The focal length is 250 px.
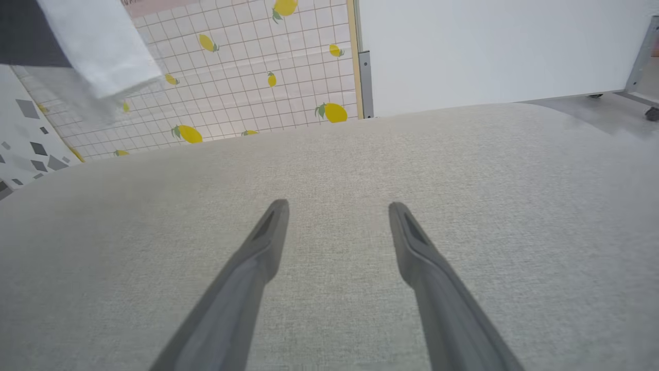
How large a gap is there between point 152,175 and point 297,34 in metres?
0.649

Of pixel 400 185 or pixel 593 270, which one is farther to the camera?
pixel 400 185

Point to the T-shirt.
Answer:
(97, 46)

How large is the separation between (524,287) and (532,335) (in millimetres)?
32

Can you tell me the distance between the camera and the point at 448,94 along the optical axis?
1080 mm

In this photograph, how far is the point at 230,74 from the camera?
86.7 centimetres

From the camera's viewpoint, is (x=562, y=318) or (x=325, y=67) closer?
(x=562, y=318)

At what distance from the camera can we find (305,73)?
865mm

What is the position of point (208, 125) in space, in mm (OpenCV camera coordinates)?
(-470, -224, 977)

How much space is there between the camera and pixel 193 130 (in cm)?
98.7

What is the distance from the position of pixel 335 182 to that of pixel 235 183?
0.128 m

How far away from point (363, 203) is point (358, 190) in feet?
0.071

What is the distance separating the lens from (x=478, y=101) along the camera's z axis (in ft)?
3.580

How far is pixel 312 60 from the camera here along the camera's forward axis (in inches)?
33.07

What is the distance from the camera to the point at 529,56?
990 mm

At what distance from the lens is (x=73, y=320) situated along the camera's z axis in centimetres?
19.8

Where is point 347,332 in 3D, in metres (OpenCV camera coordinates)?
(0.012, 0.097, 0.165)

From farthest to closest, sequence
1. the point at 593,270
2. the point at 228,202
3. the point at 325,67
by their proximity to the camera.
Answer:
the point at 325,67, the point at 228,202, the point at 593,270
